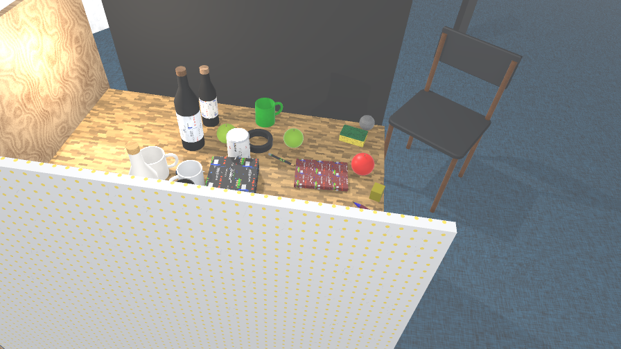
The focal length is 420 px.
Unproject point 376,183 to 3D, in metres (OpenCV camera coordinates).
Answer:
(0.211, 0.030, 1.346)

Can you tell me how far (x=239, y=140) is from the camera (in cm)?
134.0

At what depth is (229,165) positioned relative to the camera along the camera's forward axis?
1.336m

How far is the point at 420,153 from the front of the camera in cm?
277.6

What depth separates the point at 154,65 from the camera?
1737 mm

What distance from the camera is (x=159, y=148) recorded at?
1.329m

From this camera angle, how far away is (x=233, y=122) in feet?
5.135

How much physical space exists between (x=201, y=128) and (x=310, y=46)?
1.706 ft

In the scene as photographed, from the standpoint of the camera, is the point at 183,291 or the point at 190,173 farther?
the point at 190,173

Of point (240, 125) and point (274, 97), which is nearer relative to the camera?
point (240, 125)

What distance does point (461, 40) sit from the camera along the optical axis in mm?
2176

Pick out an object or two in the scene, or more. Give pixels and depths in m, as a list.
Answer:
- ball (366, 122): 1.548 m
- can (238, 143): 1.337 m
- block (377, 192): 1.321 m

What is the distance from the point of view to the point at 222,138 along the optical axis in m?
1.444

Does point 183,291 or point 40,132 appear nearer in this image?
point 183,291

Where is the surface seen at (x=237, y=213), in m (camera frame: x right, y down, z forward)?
(-0.115, 0.061, 0.661)

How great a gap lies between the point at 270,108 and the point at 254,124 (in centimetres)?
8.9

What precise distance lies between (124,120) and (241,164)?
0.521m

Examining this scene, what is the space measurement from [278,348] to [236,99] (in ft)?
3.628
